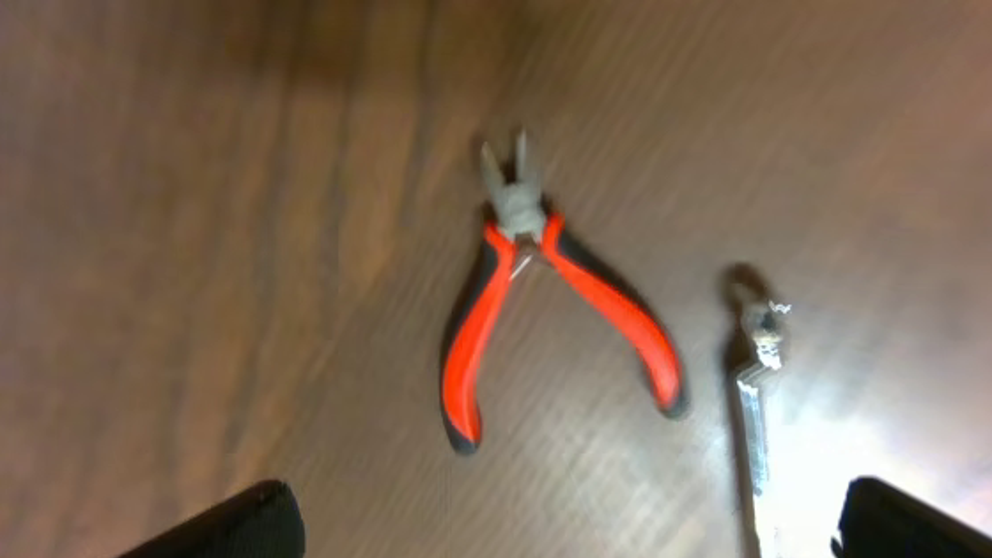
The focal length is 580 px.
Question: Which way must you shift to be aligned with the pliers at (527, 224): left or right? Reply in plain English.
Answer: The lateral correction needed for the pliers at (527, 224) is to the left.

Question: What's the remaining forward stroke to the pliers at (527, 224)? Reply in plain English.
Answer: The along-axis distance from the fingertips to the pliers at (527, 224) works out to 10.6 cm.

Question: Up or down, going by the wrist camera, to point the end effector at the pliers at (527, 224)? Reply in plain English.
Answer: To face the pliers at (527, 224) head-on, the arm should shift in its camera frame up.

